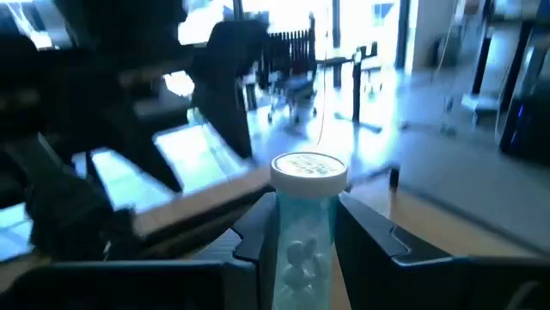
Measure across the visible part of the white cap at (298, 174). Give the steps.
Physical span ≈ 2.5 cm
Edge pixels: (271, 174), (346, 174)
Span in pixels = 346 - 271 = 75 px
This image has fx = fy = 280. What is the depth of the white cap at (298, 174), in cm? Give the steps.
Distance = focal length * physical span / span in pixels = 280 * 2.5 / 75 = 9.3 cm
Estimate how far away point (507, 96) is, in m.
2.63
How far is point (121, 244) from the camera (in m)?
0.44
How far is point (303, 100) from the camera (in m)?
3.46
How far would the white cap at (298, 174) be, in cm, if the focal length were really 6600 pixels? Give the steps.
Distance = focal length * physical span / span in pixels = 6600 * 2.5 / 75 = 220.0 cm
